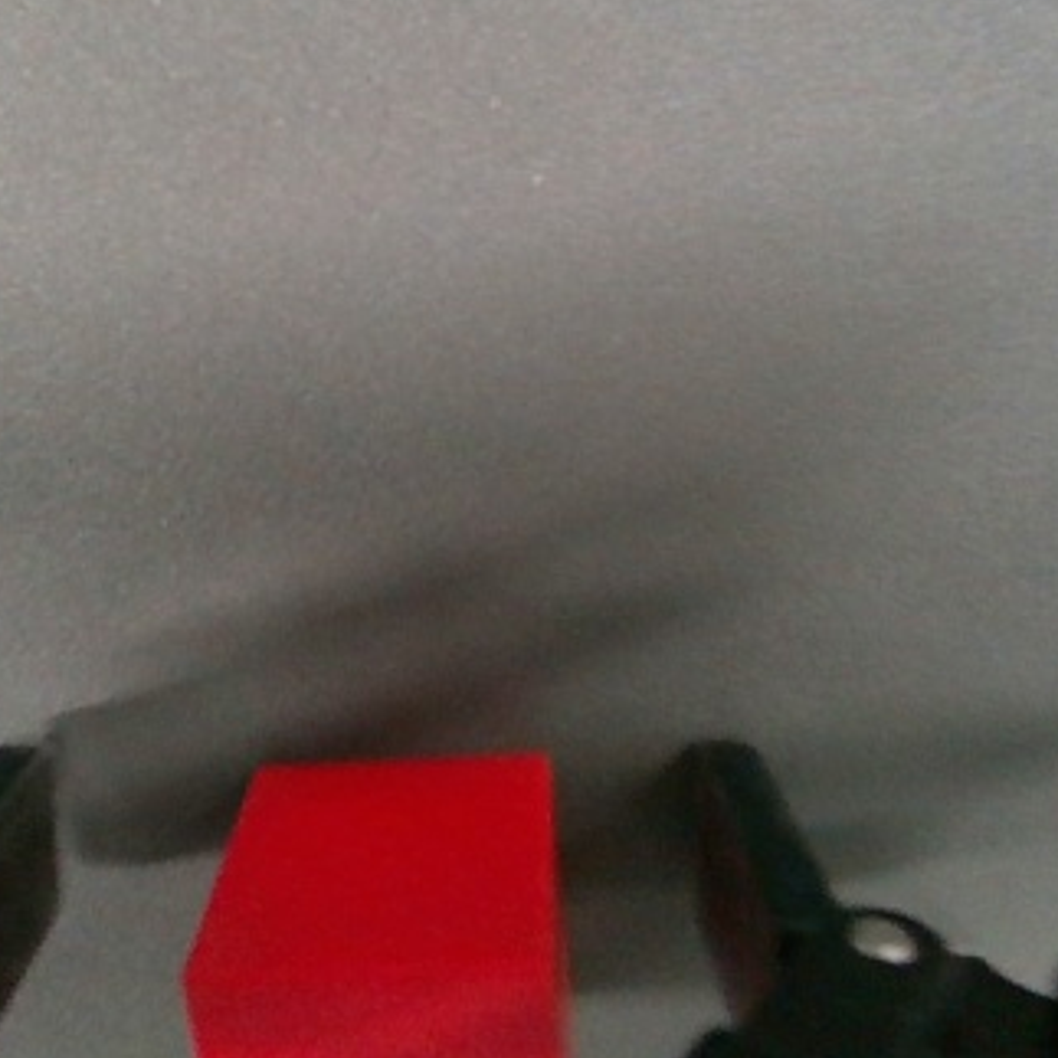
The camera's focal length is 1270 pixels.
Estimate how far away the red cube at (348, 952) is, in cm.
11.3
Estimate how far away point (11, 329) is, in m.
0.137
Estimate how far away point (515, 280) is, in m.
0.132
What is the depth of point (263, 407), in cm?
13.7
